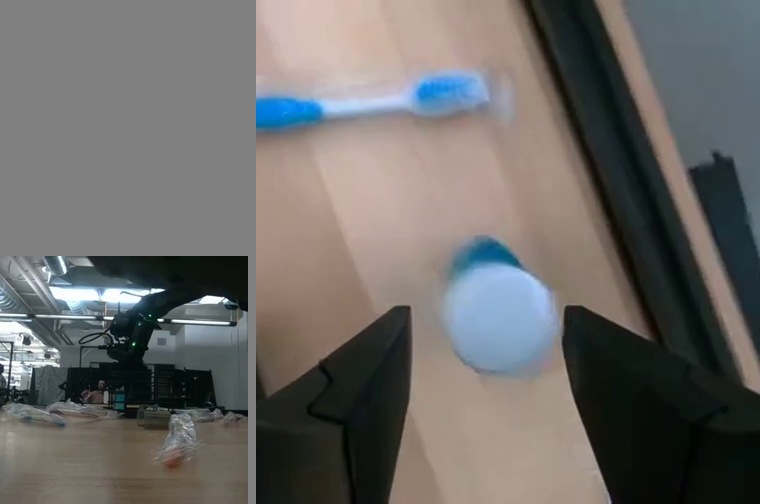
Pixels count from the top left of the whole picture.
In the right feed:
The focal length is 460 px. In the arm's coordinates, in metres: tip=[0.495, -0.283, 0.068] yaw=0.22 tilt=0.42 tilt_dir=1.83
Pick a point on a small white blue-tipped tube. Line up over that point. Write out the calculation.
Small white blue-tipped tube: at (497, 311)
Where the gripper would land: (493, 325)
Error right in the picture: about -0.001 m
Error up in the picture: about 0.005 m
Picture right, in the arm's axes = (cos(yaw), sin(yaw)) = (cos(0.22), sin(0.22)) = (0.976, 0.218)
Picture up, in the arm's axes = (-sin(yaw), cos(yaw)) = (-0.218, 0.976)
Move = error right * picture right + error up * picture up = -0.001 * (0.976, 0.218) + 0.005 * (-0.218, 0.976) = (-0.002, 0.005) m
Goal = tip + move = (0.495, -0.283) + (-0.002, 0.005) = (0.493, -0.278) m
Length of the move = sqrt((-0.002)^2 + 0.005^2) = 0.005 m
Lined up already (within 0.02 m)? 0.005 < 0.02, so yes
